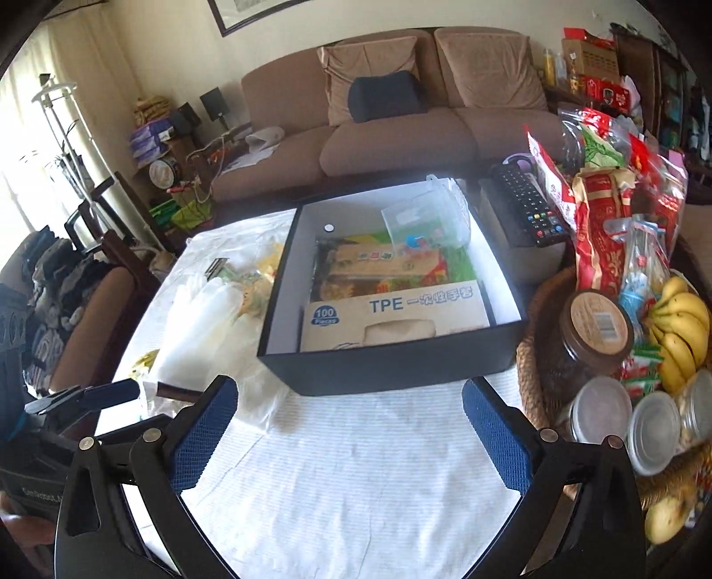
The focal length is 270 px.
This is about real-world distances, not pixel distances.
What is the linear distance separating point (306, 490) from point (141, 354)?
1.696ft

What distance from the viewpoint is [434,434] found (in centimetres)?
28.0

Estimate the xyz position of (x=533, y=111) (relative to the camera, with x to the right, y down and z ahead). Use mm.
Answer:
(923, -923, 904)

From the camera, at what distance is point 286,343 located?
337 millimetres

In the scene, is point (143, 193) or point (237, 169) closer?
point (237, 169)

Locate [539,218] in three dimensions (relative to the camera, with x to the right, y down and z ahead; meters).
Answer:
(0.247, -0.101, 0.285)

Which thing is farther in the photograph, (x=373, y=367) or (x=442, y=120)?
(x=442, y=120)

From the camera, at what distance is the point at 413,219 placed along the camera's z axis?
1.641 feet

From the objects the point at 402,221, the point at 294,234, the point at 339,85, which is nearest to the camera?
the point at 294,234

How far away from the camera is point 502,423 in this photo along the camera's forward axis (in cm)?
7.4

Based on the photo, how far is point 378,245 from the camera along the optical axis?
50.1 centimetres

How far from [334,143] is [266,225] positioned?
623mm

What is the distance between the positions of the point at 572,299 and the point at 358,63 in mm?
1459

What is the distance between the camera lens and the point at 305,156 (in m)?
1.070

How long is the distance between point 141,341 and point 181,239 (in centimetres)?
118.1

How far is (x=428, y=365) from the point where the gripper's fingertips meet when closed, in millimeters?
169

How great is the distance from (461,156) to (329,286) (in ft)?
2.692

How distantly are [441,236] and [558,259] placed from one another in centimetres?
21.6

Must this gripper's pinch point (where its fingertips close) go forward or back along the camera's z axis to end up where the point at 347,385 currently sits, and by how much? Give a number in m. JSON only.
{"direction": "forward", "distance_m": 0.183}

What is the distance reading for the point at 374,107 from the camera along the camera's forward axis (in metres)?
1.088

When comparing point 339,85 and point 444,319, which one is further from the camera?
point 339,85

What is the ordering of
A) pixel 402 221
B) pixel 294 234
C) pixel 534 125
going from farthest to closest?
pixel 534 125
pixel 402 221
pixel 294 234

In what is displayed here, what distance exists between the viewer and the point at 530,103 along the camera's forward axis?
0.923 m

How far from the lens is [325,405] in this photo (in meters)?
0.341

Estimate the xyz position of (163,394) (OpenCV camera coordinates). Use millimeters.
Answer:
(-279, 149, 321)

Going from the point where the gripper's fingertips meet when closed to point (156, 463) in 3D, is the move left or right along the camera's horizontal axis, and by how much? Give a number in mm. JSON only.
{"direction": "left", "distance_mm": 54}

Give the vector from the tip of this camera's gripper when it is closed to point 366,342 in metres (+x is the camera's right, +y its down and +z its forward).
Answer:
(0.020, 0.026, 0.229)
